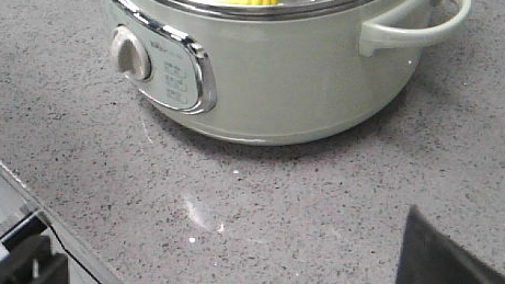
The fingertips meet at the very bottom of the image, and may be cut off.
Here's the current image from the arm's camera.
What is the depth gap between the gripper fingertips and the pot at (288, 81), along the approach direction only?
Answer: 0.230 m
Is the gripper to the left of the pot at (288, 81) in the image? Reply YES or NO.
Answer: YES
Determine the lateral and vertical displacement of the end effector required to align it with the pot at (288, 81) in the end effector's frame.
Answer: 0.039 m to the right, then 0.024 m down
